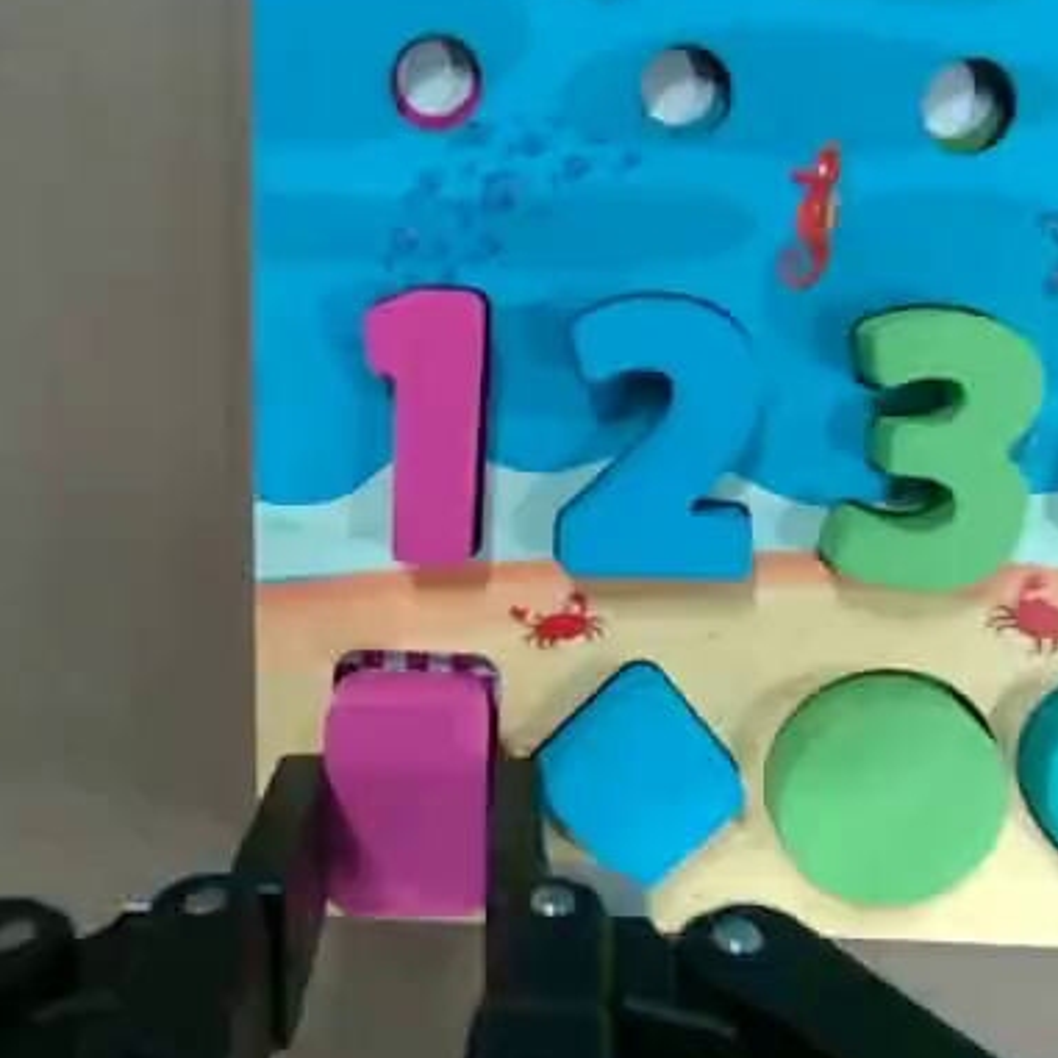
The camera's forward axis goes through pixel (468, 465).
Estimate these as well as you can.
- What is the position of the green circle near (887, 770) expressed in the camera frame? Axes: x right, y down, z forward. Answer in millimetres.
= (59, 43, 152)
